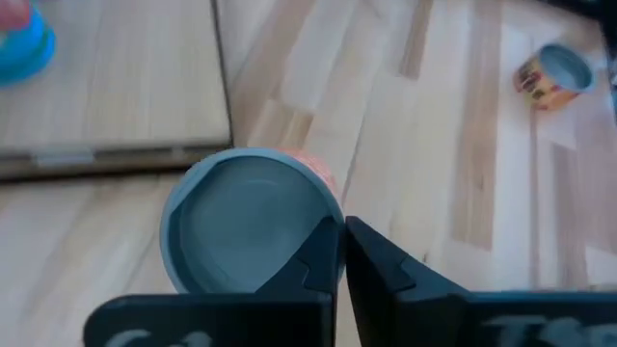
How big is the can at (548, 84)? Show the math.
Physical size ~ 7.0 cm
Edge pixels: (531, 102), (580, 54)
Apparent size = sqrt((580 - 531)**2 + (102 - 54)**2) = 69 px
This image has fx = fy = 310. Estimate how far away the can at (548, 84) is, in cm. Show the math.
Distance from the camera = focal length * physical size / apparent size = 310 * 7.0 / 69 = 31.4 cm
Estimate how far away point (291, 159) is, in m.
0.114
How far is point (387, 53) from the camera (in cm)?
33.0
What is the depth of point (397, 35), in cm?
34.3
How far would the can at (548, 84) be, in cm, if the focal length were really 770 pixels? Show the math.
Distance from the camera = focal length * physical size / apparent size = 770 * 7.0 / 69 = 78.1 cm
